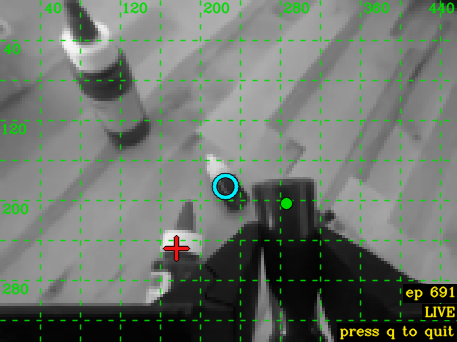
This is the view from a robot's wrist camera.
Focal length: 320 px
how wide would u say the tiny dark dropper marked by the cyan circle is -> approx. 0.7 inches
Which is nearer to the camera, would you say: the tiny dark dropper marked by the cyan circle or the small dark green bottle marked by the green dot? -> the small dark green bottle
